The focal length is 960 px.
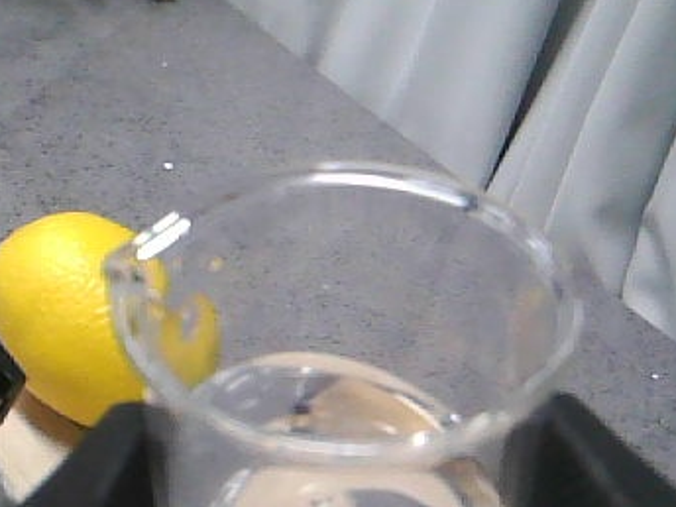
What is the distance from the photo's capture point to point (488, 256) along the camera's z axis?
0.378 feet

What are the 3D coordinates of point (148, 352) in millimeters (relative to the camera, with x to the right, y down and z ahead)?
(-21, 11, 106)

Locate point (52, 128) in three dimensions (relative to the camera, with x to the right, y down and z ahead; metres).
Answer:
(-0.164, -0.072, 0.553)

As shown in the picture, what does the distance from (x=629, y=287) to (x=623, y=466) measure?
542 millimetres

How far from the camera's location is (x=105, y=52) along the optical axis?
66.1cm

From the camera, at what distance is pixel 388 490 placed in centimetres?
10.1

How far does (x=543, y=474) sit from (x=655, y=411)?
440 millimetres

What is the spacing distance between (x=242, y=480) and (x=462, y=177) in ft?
1.97

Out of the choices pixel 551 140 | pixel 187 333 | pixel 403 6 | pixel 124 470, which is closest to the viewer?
pixel 124 470

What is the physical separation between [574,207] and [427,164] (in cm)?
11.8

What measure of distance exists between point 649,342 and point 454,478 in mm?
505

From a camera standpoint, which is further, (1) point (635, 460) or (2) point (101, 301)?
(2) point (101, 301)

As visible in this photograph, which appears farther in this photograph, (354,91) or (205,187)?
(354,91)

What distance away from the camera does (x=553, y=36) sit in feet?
2.12

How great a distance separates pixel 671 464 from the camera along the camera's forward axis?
0.48m

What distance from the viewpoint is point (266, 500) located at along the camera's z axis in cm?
10.1

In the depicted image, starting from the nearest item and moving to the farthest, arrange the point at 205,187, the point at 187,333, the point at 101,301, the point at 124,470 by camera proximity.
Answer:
1. the point at 124,470
2. the point at 187,333
3. the point at 101,301
4. the point at 205,187

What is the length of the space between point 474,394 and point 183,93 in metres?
0.55

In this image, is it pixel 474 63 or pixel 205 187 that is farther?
pixel 474 63

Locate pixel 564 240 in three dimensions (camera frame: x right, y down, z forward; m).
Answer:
(0.149, -0.008, 0.629)

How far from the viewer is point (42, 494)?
0.300 feet

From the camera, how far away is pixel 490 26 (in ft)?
2.11

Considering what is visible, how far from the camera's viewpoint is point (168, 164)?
1.854ft
